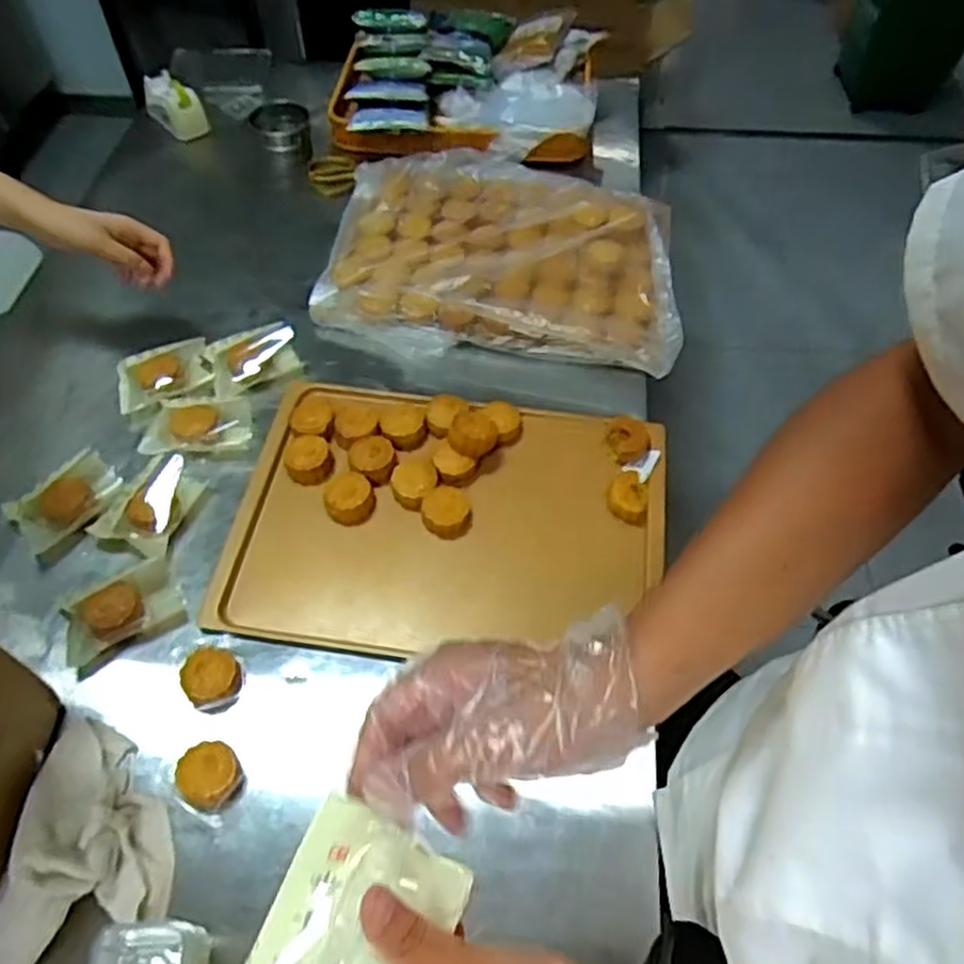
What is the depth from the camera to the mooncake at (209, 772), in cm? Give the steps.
Edges: (209, 741), (209, 813)
Real span parallel to the image plane ≈ 6.0 cm
Span in the image = 813 - 741 = 72 px
Focal length ≈ 760 px
Distance = focal length * real span / span in the image = 760 * 6.0 / 72 = 63.3 cm
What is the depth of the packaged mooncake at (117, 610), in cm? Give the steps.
Edges: (66, 644), (179, 585)
Real span parallel to the image plane ≈ 12.0 cm
Span in the image = sqrt((179 - 66)^2 + (644 - 585)^2) = 127 px
Distance = focal length * real span / span in the image = 760 * 12.0 / 127 = 71.8 cm
